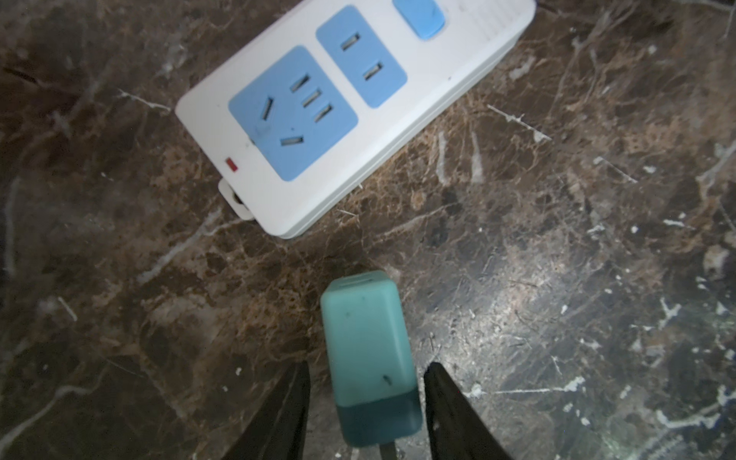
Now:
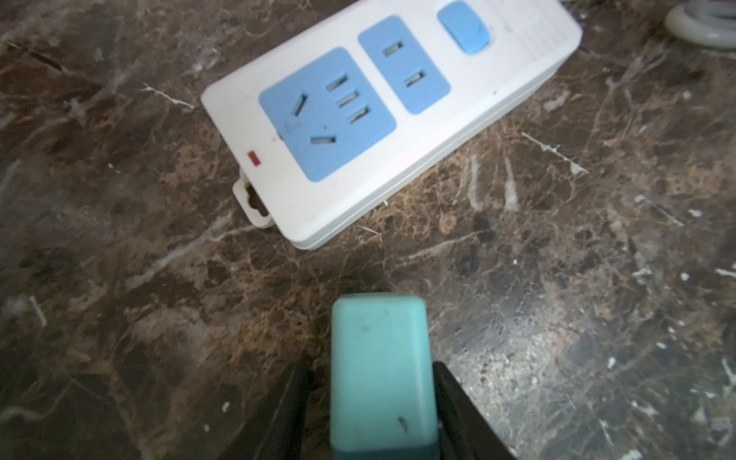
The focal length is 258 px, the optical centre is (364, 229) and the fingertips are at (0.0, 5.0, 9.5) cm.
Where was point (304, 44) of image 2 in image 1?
[266, 45]
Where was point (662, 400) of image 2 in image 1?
[605, 335]
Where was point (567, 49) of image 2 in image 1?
[521, 24]
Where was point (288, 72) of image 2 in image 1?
[253, 76]
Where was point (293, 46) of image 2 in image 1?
[255, 48]
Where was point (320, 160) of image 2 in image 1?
[291, 160]
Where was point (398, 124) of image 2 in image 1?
[359, 119]
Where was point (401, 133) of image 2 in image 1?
[363, 127]
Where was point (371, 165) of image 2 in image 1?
[337, 160]
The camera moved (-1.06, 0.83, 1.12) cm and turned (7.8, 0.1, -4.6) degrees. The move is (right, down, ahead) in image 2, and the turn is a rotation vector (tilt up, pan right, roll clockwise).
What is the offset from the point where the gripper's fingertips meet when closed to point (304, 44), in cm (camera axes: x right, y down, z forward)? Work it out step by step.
In image 1: (266, 45)
Lens distortion: small
Without the rotation = (266, 45) rotated by (-7.8, -0.1, 4.6) degrees = (286, 87)
Disparity in y = 87 - 44 = 43 px
Pixels from centre = 87 - 229 = -142 px
Depth = (focal length · move down - pixels from centre · move ahead) / disparity = (258 · 0.83 - (-142) · 1.12) / 43 = (214.14 - (-159.04)) / 43 = 373.18 / 43 = 8.7 cm
Right of the camera ≈ -2.0 cm
Down from the camera ≈ -5.8 cm
From the fingertips = (right, down, depth) - fingertips = (-2.0, -5.8, 8.7) - (0.0, 5.0, 9.5) = (-2.0, -10.8, -0.8) cm
Would closing now pinch that exact spot? no
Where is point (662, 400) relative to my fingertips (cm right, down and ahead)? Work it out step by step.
In image 1: (605, 335)
Lens distortion: small
Without the rotation = (605, 335) rotated by (-7.8, -0.1, 4.6) degrees = (611, 400)
Disparity in x = 611 - 662 = -51 px
Pixels from centre = 611 - 364 = 247 px
Depth = (focal length · move right - pixels from centre · move ahead) / disparity = (258 · (-1.06) - 247 · 1.12) / (-51) = (-273.48 - 276.64) / (-51) = -550.12 / (-51) = 10.8 cm
Right of the camera ≈ 12.5 cm
Down from the camera ≈ 6.7 cm
From the fingertips = (right, down, depth) - fingertips = (12.5, 6.7, 10.8) - (0.0, 5.0, 9.5) = (12.5, 1.7, 1.3) cm
Would closing now pinch that exact spot? no
